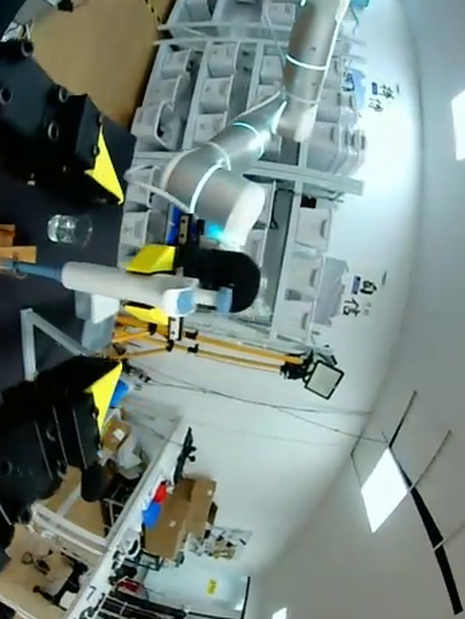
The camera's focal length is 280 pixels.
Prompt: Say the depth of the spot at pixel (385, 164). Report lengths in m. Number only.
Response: 2.08

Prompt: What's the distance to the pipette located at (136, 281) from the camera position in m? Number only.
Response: 0.19

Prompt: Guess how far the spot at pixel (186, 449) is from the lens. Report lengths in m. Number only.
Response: 2.27

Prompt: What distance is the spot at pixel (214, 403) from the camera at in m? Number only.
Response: 2.80

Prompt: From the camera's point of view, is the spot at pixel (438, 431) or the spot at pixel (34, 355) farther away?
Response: spot at pixel (438, 431)

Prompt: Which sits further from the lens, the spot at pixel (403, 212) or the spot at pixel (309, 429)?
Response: spot at pixel (309, 429)

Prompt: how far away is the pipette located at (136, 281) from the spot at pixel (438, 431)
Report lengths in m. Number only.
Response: 2.15

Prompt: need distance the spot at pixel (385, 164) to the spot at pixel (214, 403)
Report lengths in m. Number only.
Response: 2.86

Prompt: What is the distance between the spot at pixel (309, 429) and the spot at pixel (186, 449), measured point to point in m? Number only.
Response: 1.31

